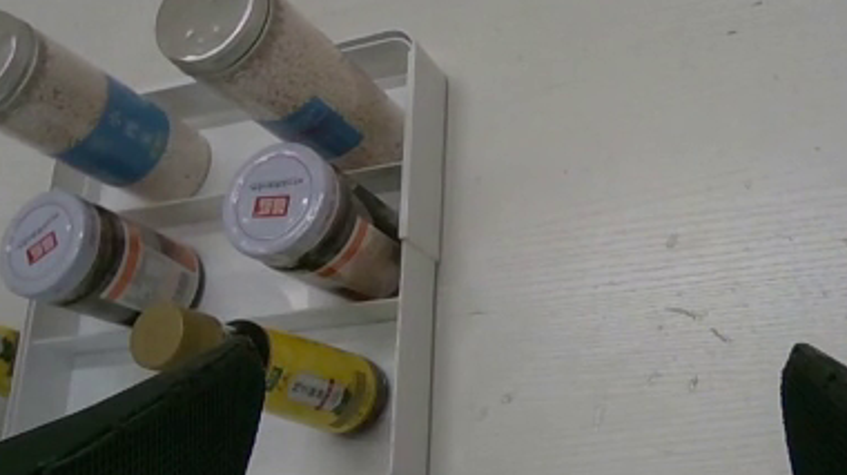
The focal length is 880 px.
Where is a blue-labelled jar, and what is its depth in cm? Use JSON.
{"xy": [3, 74], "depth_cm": 44.2}
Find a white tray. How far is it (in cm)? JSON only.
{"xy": [72, 364], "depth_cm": 56.4}
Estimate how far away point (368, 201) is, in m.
0.47
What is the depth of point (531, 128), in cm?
50.8
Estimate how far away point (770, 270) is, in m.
0.43
